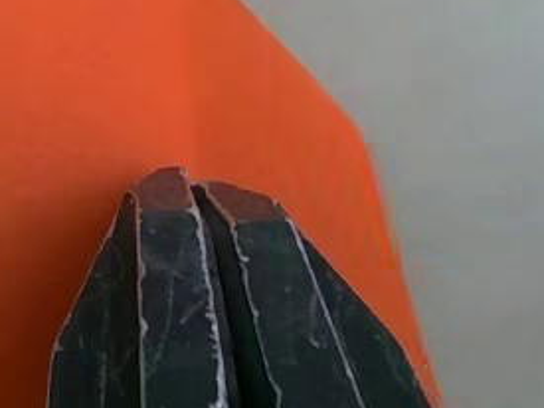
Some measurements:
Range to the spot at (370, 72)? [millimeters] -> I'd say 132 millimeters.
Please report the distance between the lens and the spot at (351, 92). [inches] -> The spot at (351, 92) sits about 5.1 inches away.
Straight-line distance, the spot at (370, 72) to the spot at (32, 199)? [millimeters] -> They're about 63 millimeters apart.
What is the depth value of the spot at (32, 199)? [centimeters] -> About 9.4 centimeters.
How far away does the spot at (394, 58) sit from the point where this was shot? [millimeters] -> 135 millimeters.
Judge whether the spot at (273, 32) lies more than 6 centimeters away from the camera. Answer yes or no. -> Yes.
